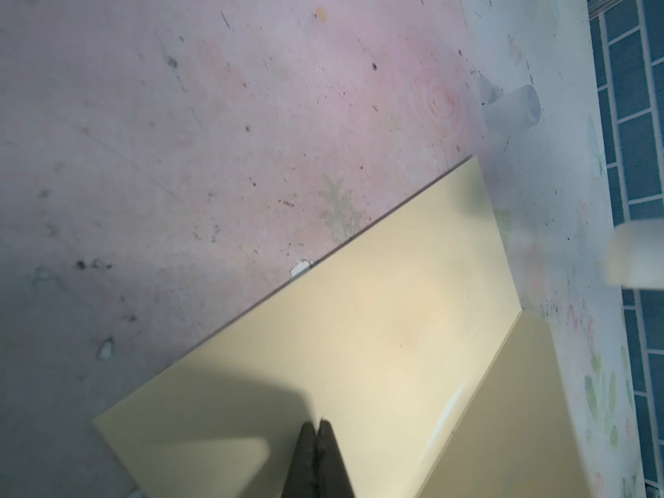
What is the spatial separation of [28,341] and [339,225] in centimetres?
9.8

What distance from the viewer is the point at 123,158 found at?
0.075 metres

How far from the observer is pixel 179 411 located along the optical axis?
0.238ft

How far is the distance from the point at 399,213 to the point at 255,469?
11.6cm

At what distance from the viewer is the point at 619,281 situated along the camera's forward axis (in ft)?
0.358

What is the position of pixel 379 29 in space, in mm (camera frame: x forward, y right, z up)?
(153, 23, 104)

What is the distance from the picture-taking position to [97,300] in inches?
2.60

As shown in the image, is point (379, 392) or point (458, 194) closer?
point (379, 392)

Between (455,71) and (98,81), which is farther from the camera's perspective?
(455,71)

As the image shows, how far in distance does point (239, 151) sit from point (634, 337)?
655 mm

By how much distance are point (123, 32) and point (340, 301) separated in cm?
10.4

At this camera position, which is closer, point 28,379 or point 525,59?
point 28,379

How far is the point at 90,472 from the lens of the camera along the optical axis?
0.059 m

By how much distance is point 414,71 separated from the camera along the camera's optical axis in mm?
169

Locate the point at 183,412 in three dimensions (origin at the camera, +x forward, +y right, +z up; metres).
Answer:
(0.073, -0.042, -0.043)

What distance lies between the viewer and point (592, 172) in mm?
401

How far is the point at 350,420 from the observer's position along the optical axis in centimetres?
10.6

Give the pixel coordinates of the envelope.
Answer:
(357, 323)

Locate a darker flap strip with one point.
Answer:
(508, 410)
